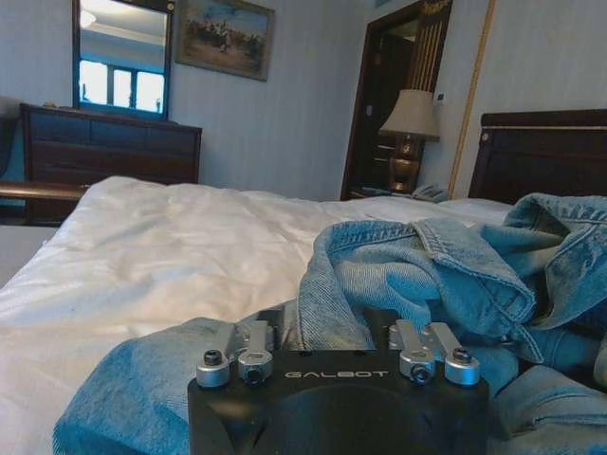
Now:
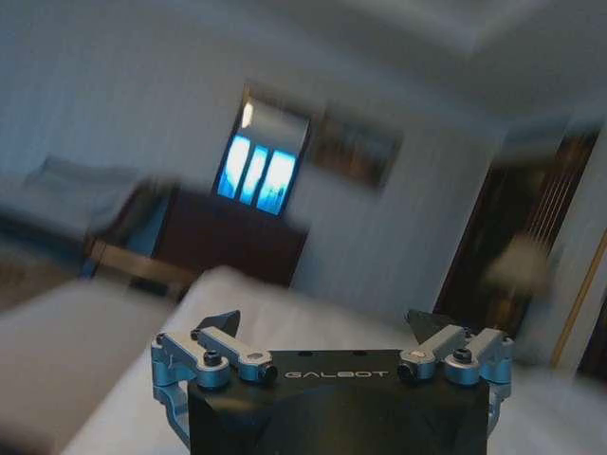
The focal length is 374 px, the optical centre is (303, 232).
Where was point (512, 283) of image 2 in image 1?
[407, 133]
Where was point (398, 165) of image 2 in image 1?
[277, 44]
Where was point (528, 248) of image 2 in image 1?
[415, 96]
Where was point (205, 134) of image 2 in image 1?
[38, 41]
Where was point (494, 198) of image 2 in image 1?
[376, 62]
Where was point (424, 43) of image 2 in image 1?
out of view
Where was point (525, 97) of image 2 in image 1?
out of view
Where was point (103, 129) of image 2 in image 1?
out of view
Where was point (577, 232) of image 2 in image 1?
[453, 72]
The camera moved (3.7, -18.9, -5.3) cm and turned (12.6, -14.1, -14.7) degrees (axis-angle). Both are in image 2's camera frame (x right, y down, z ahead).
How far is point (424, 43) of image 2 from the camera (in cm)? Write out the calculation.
Match in image 1: out of view, so can't triangulate
Estimated depth ≈ 279.1 cm
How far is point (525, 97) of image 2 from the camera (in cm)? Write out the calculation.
Match in image 1: out of view, so can't triangulate
Estimated depth ≈ 302.3 cm
